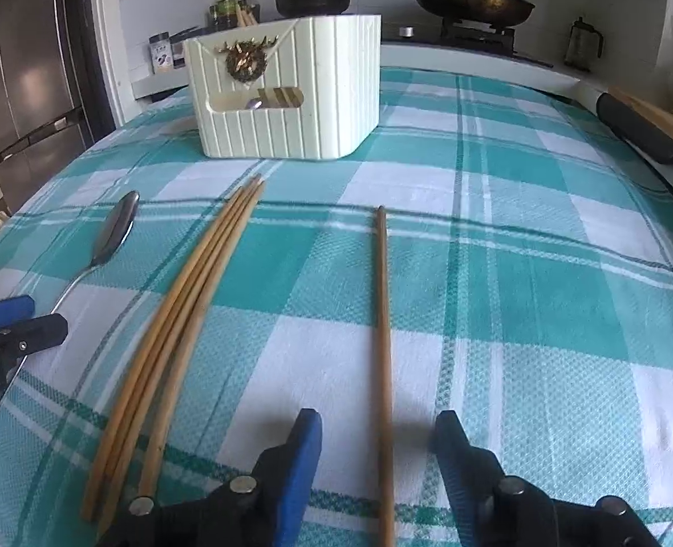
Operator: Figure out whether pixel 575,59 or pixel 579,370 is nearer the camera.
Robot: pixel 579,370
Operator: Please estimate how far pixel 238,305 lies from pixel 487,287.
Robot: 5.0 in
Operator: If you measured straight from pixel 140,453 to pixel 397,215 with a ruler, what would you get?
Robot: 7.6 in
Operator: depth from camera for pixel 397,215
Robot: 8.7 in
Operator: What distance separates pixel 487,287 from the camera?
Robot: 6.6 in
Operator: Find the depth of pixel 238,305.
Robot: 6.8 in
